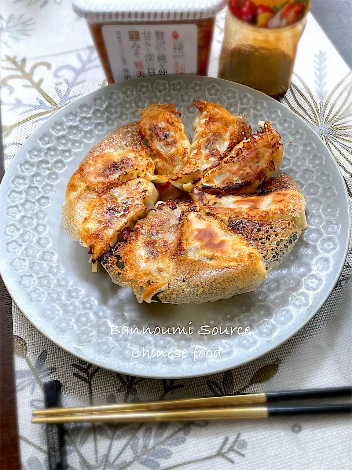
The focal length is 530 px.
Find the depth of the chopstick at (x=204, y=403). Answer in centimetres. Leave out the unit.
Answer:
32.9
how far away is the chopstick at (x=204, y=403) from the surface at (x=335, y=59)
Answer in centimetres. Leave out the unit.
Answer:
33.9
Along the viewing direction, how far away is the jar label at (x=150, y=50)? Answer in centimetres. Leave out the unit.
Answer:
42.5
Estimate how far from the lens the gyoza dumpling at (x=244, y=165) is. Answer in centimetres. Leave out the unit.
Answer:
38.7
farther from camera: the surface at (x=335, y=59) or the surface at (x=244, y=277)?
Answer:
surface at (x=335, y=59)
Estimate the real-world distance between the gyoza dumpling at (x=244, y=165) and the jar label at (x=150, y=50). Answer in centimetres. Leave out the unit.
Answer:
12.6
From this vantage point, how far off is the surface at (x=130, y=155)? Answer in centimetres. Leave out the unit.
Answer:
39.8
How far is the surface at (x=253, y=184) from me, looking through this camera? Answer in centimetres. Leave out the unit.
Answer:
38.9
